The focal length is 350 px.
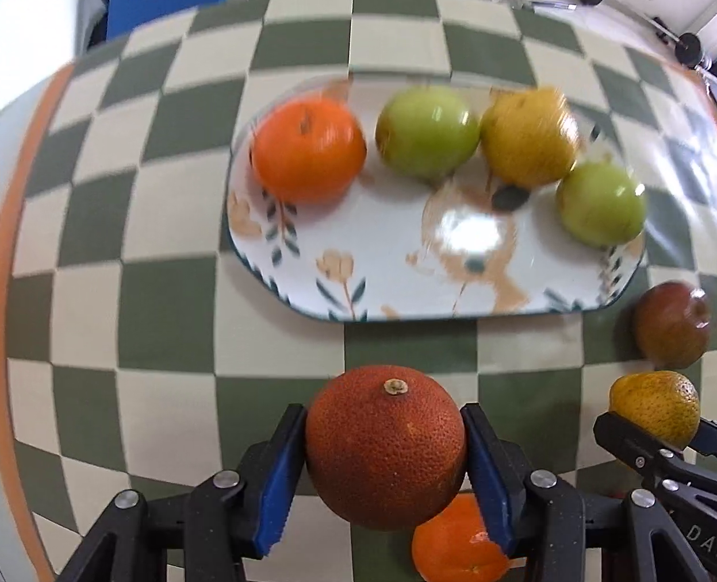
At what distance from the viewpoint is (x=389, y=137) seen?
0.578ft

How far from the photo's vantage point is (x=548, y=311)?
17.7 cm

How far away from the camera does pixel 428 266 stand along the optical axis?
200 millimetres

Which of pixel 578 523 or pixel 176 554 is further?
pixel 176 554

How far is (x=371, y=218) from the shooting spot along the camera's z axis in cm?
20.5

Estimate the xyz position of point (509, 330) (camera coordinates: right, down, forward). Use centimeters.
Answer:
(9.3, 2.3, 20.3)

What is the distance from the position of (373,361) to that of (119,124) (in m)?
0.29

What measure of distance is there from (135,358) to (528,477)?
230 mm

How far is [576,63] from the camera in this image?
24.4cm

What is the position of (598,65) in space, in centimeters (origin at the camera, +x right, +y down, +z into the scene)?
(24.0, -24.4, 24.6)

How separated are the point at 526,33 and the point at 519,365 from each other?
1.023 feet

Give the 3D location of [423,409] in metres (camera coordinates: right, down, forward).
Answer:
(0.017, 0.032, 0.090)

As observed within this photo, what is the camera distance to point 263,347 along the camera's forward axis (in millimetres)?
200

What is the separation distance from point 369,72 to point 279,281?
0.18 metres

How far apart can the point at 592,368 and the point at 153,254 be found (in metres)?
0.31

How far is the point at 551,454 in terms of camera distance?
0.623ft

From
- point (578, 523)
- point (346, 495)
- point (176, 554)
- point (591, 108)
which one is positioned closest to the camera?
point (578, 523)

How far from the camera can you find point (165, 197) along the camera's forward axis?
0.21 metres

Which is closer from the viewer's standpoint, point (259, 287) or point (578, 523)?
point (578, 523)

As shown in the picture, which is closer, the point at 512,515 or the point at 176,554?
the point at 512,515

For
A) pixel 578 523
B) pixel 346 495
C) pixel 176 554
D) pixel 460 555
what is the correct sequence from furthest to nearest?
1. pixel 176 554
2. pixel 460 555
3. pixel 346 495
4. pixel 578 523

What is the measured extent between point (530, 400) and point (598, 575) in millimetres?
195

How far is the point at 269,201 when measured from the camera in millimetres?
200
